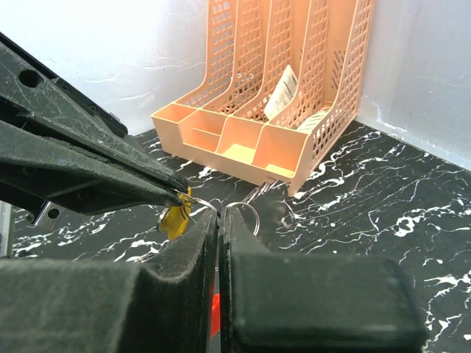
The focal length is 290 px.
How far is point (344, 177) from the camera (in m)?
0.503
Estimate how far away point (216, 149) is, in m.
0.546
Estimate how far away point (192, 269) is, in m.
0.067
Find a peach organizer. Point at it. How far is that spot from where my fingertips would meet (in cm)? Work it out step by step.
Where the fingertips would meet: at (220, 211), depth ≈ 14.9 cm
Peach organizer: at (218, 128), depth ≈ 56.8 cm
Ahead = object depth - fingertip depth = 56.8 - 14.9 = 41.9 cm
Right of the fingertips ≈ -2.7 cm
Down from the fingertips ≈ -11.6 cm
Straight-line distance = √(ahead² + right² + down²) = √(41.9² + (-2.7)² + (-11.6)²) = 43.6 cm
